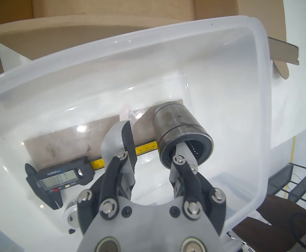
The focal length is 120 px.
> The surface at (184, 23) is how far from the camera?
around 6.5 centimeters
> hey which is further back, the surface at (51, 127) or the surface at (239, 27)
the surface at (51, 127)
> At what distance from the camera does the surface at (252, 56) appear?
around 8.7 centimeters
